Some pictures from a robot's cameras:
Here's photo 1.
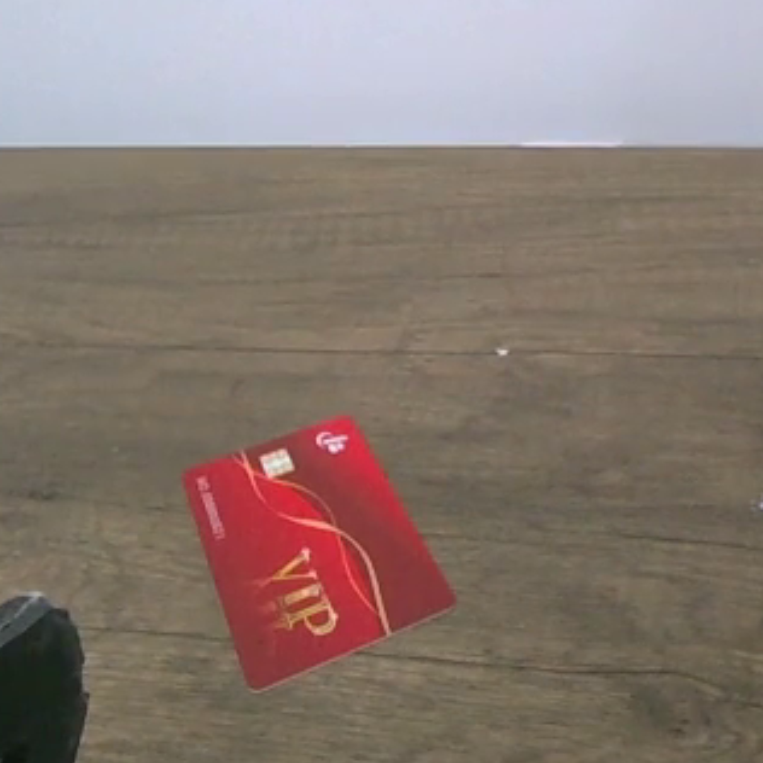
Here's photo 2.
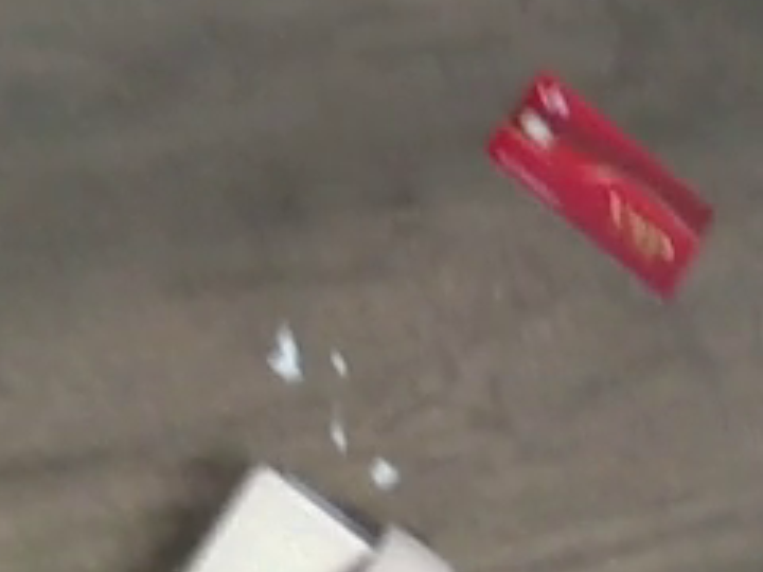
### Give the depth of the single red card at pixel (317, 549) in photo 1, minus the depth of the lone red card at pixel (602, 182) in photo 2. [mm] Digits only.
-206

